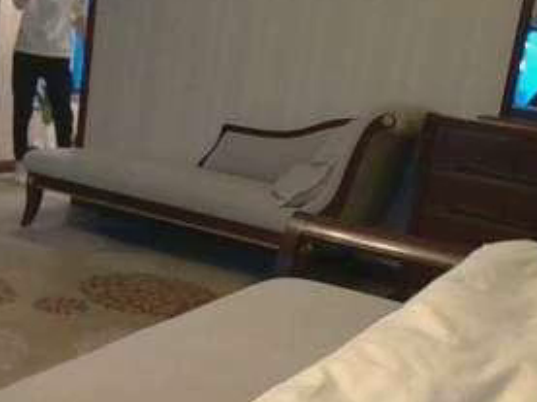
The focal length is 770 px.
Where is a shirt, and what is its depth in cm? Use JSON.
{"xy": [57, 2], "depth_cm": 429.1}
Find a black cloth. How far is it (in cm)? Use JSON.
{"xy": [31, 67], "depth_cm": 440.9}
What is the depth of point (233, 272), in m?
3.543
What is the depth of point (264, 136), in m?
3.926
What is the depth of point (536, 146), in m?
3.048
